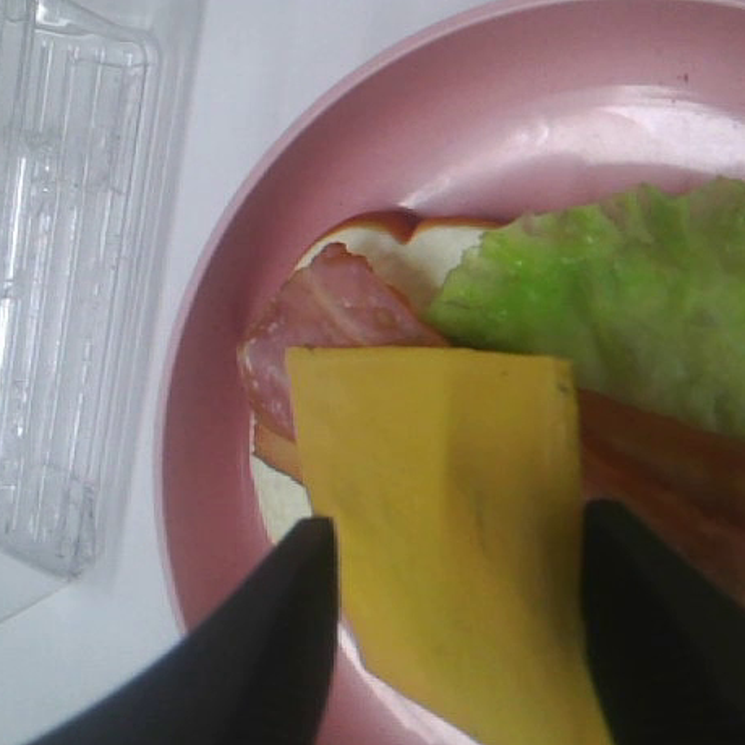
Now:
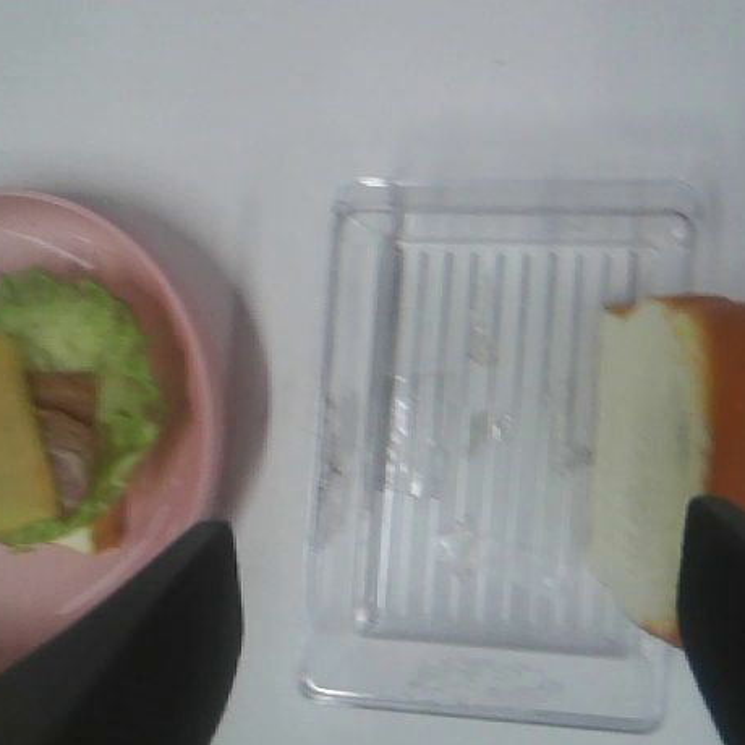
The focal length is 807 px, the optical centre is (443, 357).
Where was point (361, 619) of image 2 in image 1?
out of view
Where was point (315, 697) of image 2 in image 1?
out of view
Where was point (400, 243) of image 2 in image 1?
out of view
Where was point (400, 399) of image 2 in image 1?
out of view
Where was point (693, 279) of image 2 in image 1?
out of view
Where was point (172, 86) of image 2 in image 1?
out of view
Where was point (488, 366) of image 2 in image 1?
out of view
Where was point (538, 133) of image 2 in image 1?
out of view
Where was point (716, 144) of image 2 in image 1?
out of view
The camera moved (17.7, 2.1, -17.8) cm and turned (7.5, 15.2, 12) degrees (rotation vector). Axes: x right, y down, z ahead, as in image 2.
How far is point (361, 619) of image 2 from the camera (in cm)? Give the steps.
Same point in image 1: out of view, so can't triangulate
Depth by eye ≈ 34.7 cm
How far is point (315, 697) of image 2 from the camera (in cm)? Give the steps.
Same point in image 1: out of view, so can't triangulate
Depth by eye ≈ 35.0 cm
